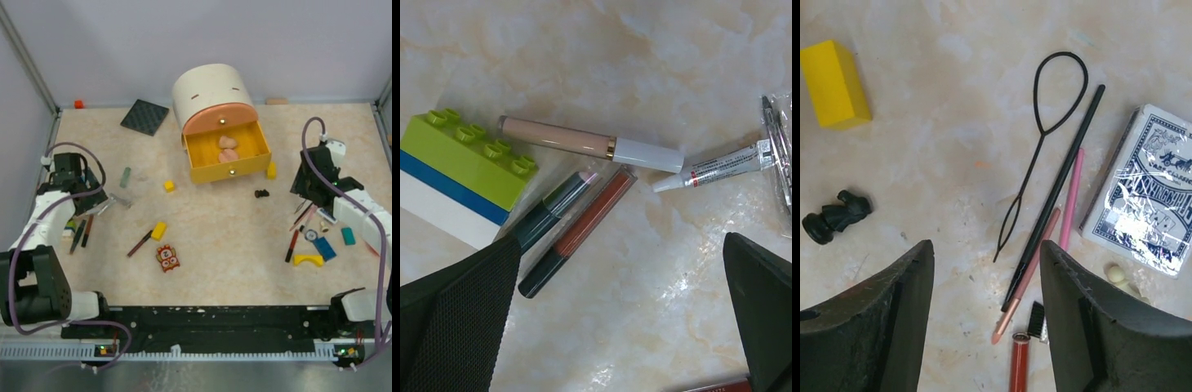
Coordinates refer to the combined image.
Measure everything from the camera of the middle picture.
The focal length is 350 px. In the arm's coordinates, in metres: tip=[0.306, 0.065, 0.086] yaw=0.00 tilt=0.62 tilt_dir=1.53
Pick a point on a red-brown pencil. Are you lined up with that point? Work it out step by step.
Red-brown pencil: at (584, 228)
Where the gripper would land if lowered vertically: (618, 203)
Error right in the picture ≈ -0.020 m
Error up in the picture ≈ -0.016 m
Picture right, in the arm's axes = (cos(yaw), sin(yaw)) = (cos(0.00), sin(0.00)) = (1.000, 0.000)
Picture up, in the arm's axes = (-sin(yaw), cos(yaw)) = (0.000, 1.000)
Move = error right × picture right + error up × picture up = -0.020 × (1.000, 0.000) + (-0.016) × (0.000, 1.000) = (-0.020, -0.016) m
Target = tip + move = (0.306, 0.065) + (-0.020, -0.016) = (0.286, 0.049) m
Distance to move = √((-0.020)² + (-0.016)²) = 0.026 m
Lined up (within 0.02 m)? 0.026 ≥ 0.02, so no
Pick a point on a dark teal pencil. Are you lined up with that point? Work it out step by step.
Dark teal pencil: at (551, 211)
Where the gripper would land if lowered vertically: (618, 203)
Error right in the picture ≈ -0.039 m
Error up in the picture ≈ -0.003 m
Picture right, in the arm's axes = (cos(yaw), sin(yaw)) = (cos(0.00), sin(0.00)) = (1.000, 0.000)
Picture up, in the arm's axes = (-sin(yaw), cos(yaw)) = (0.000, 1.000)
Move = error right × picture right + error up × picture up = -0.039 × (1.000, 0.000) + (-0.003) × (0.000, 1.000) = (-0.039, -0.003) m
Target = tip + move = (0.306, 0.065) + (-0.039, -0.003) = (0.267, 0.062) m
Distance to move = √((-0.039)² + (-0.003)²) = 0.039 m
Lined up (within 0.02 m)? 0.039 ≥ 0.02, so no
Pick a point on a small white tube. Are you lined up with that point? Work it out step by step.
Small white tube: at (714, 167)
Where the gripper would land if lowered vertically: (618, 203)
Error right in the picture ≈ 0.054 m
Error up in the picture ≈ 0.022 m
Picture right, in the arm's axes = (cos(yaw), sin(yaw)) = (cos(0.00), sin(0.00)) = (1.000, 0.000)
Picture up, in the arm's axes = (-sin(yaw), cos(yaw)) = (0.000, 1.000)
Move = error right × picture right + error up × picture up = 0.054 × (1.000, 0.000) + 0.022 × (0.000, 1.000) = (0.054, 0.022) m
Target = tip + move = (0.306, 0.065) + (0.054, 0.022) = (0.360, 0.087) m
Distance to move = √(0.054² + 0.022²) = 0.058 m
Lined up (within 0.02 m)? 0.058 ≥ 0.02, so no
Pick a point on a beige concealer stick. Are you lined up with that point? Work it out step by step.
Beige concealer stick: at (588, 144)
Where the gripper would land if lowered vertically: (618, 203)
Error right in the picture ≈ -0.017 m
Error up in the picture ≈ 0.035 m
Picture right, in the arm's axes = (cos(yaw), sin(yaw)) = (cos(0.00), sin(0.00)) = (1.000, 0.000)
Picture up, in the arm's axes = (-sin(yaw), cos(yaw)) = (0.000, 1.000)
Move = error right × picture right + error up × picture up = -0.017 × (1.000, 0.000) + 0.035 × (0.000, 1.000) = (-0.017, 0.035) m
Target = tip + move = (0.306, 0.065) + (-0.017, 0.035) = (0.289, 0.100) m
Distance to move = √((-0.017)² + 0.035²) = 0.039 m
Lined up (within 0.02 m)? 0.039 ≥ 0.02, so no
